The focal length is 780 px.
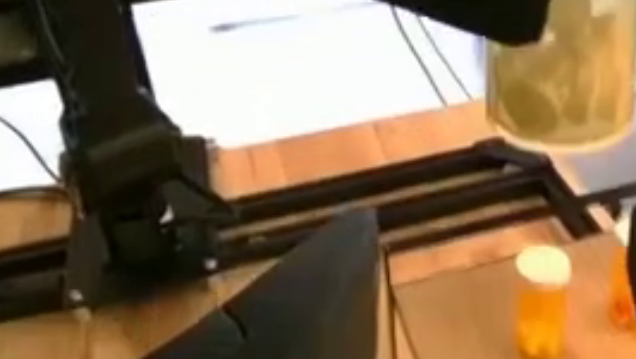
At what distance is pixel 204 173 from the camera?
0.785m

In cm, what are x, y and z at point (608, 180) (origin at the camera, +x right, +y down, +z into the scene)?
(79.7, 0.6, 204.7)

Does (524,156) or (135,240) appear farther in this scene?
(524,156)

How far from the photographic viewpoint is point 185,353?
2.76 inches

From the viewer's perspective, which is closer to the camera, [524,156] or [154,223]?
[154,223]

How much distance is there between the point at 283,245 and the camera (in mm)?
707

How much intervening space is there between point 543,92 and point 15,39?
3.226 feet

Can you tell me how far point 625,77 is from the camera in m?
0.093

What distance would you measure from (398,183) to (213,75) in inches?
82.64

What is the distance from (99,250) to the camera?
694 millimetres

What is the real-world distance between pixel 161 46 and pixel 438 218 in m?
2.422

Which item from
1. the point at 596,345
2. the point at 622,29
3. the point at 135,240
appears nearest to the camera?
the point at 622,29

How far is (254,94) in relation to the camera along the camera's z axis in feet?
8.658

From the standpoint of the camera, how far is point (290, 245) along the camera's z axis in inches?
27.81

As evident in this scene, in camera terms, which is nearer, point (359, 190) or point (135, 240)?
point (135, 240)

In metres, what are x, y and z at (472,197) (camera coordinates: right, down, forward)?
(0.146, 0.017, 0.725)

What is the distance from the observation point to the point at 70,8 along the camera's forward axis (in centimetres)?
54.2

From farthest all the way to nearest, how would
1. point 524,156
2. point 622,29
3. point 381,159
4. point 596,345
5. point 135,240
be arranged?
point 381,159, point 524,156, point 135,240, point 596,345, point 622,29

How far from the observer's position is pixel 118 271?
693mm

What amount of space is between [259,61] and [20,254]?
215.5cm

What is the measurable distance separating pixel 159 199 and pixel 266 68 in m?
2.124

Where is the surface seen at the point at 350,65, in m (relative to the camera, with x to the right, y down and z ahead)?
(0.119, -0.401, 2.722)

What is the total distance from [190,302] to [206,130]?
184.0cm
